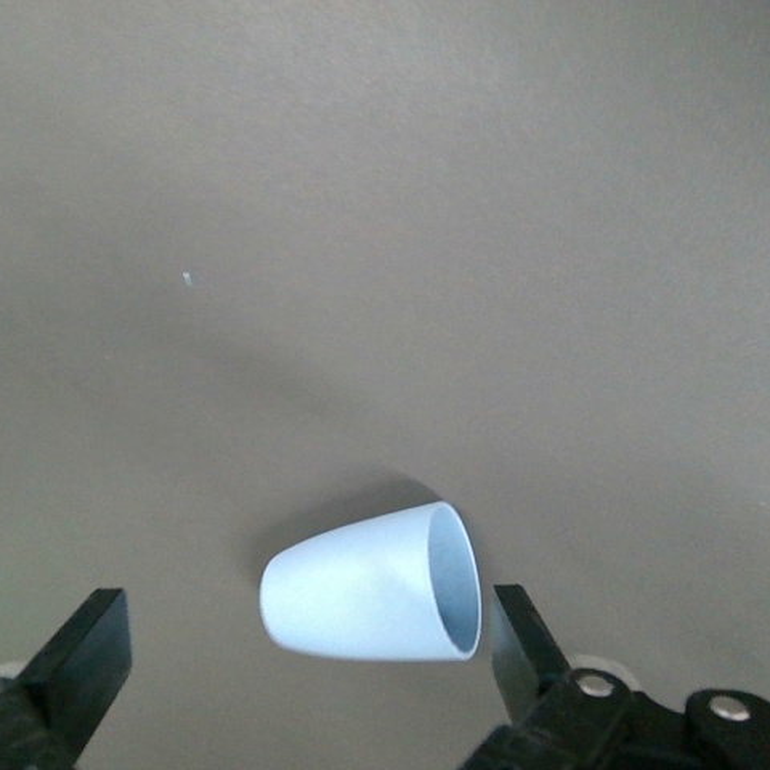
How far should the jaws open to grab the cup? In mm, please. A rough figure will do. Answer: 67
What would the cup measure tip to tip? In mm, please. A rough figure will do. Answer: 116
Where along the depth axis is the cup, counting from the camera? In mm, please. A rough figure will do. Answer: 288
